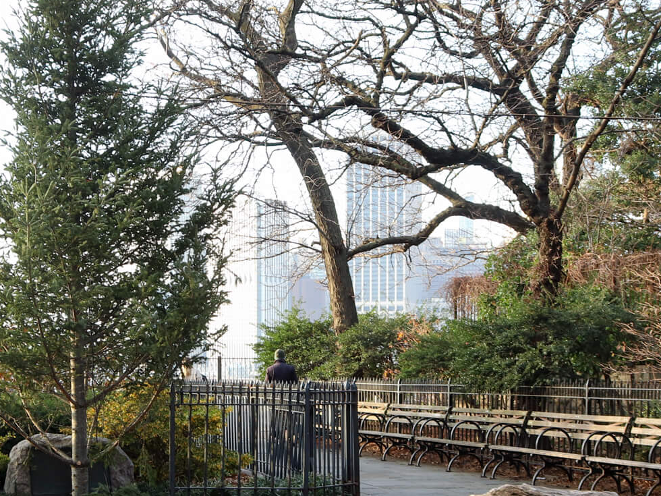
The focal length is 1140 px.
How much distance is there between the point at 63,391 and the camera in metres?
11.4

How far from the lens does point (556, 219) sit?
829 inches

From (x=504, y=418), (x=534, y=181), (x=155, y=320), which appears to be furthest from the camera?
(x=534, y=181)

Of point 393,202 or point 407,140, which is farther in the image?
point 393,202

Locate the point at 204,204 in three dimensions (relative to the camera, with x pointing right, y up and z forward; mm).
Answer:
(-1319, 449, 11793)

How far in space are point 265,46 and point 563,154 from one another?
19.1 feet

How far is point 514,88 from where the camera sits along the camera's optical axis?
19334mm

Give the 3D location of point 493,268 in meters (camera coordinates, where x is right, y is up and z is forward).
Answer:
(4.20, -0.55, 29.94)

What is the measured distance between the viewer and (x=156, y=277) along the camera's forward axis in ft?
36.9

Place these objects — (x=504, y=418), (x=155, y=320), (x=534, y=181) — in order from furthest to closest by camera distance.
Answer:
1. (x=534, y=181)
2. (x=504, y=418)
3. (x=155, y=320)

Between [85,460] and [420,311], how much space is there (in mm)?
18586

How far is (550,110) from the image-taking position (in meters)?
19.9

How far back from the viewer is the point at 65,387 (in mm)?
11405

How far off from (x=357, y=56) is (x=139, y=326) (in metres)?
9.46

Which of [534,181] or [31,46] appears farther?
[534,181]

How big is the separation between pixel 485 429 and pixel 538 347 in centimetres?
157

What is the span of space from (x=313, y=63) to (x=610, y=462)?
334 inches

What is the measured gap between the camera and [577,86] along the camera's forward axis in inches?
962

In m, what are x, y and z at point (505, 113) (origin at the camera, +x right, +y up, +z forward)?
(2.86, 2.20, 19.07)

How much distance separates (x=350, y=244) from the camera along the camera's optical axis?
2517cm

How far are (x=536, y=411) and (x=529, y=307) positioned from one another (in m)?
1.99

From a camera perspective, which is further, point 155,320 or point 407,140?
point 407,140

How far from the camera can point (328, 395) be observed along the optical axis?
12693mm
